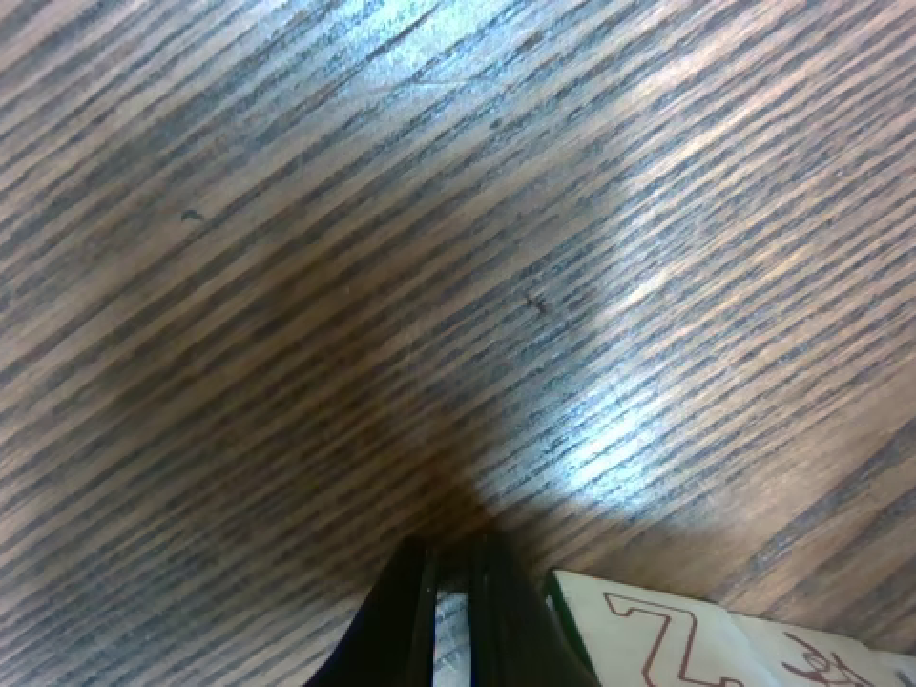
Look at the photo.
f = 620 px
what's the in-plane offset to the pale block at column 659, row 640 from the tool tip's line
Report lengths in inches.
right 1.3 inches / down 0.2 inches
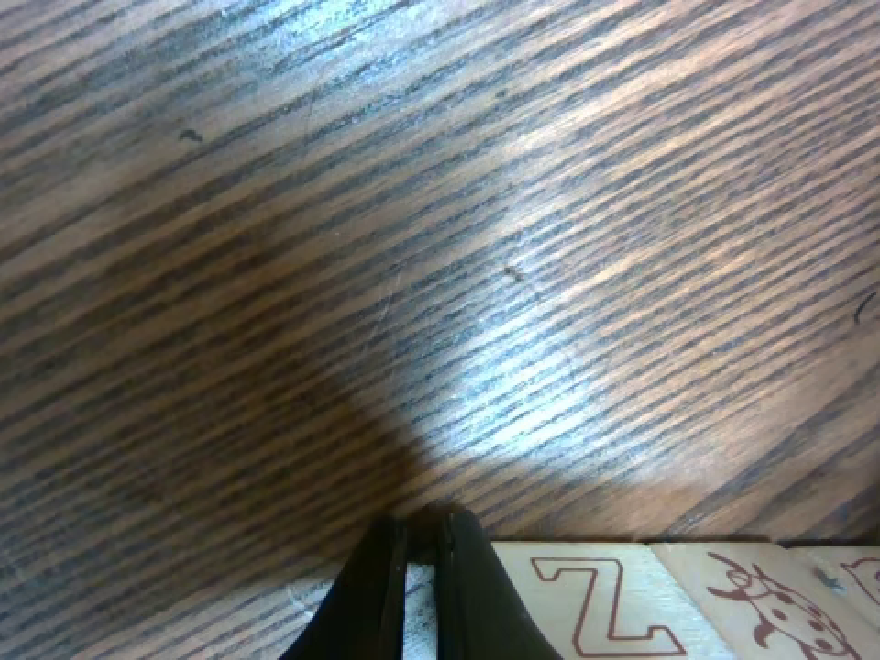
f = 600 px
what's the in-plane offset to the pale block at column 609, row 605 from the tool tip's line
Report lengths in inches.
right 1.2 inches / down 0.1 inches
